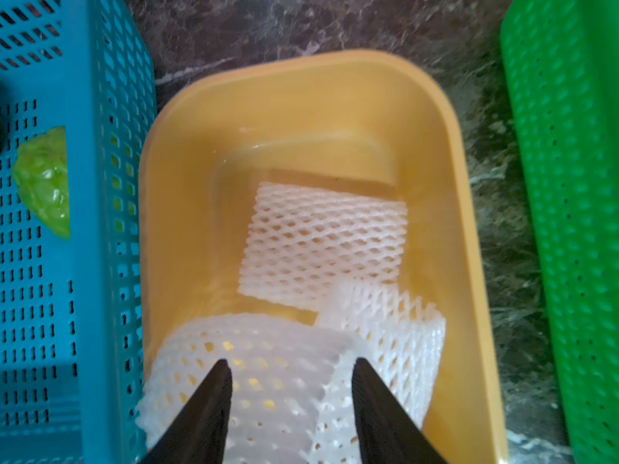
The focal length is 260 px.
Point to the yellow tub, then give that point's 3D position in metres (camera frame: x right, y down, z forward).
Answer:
(326, 64), at (0.008, -0.081, 0.132)

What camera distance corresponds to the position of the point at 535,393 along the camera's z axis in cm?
17.8

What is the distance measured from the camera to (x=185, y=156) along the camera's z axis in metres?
0.156

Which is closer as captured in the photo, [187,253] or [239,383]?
[239,383]

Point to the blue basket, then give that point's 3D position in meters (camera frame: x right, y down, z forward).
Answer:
(45,321), at (-0.214, 0.068, 0.195)

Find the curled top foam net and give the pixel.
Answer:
(270, 332)

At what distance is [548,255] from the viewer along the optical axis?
0.163m

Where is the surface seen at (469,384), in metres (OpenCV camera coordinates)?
(0.072, 0.064, 0.126)

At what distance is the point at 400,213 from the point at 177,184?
13.8 cm

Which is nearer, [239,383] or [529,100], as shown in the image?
[239,383]

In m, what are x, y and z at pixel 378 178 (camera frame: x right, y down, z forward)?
(0.047, -0.035, 0.185)

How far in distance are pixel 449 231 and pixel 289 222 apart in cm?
8.6

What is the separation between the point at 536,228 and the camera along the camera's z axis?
172 millimetres

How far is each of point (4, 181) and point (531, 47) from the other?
394mm

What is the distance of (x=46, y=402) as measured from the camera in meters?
0.192

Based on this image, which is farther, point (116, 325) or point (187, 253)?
point (187, 253)

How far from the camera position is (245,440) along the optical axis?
0.353 feet

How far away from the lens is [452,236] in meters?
0.130

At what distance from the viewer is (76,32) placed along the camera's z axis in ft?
0.315

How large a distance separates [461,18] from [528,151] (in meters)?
0.105
